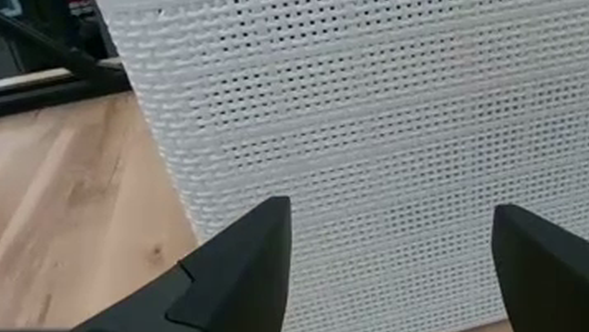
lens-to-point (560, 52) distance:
197 millimeters
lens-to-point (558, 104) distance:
210 millimeters
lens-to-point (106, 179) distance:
515 millimeters
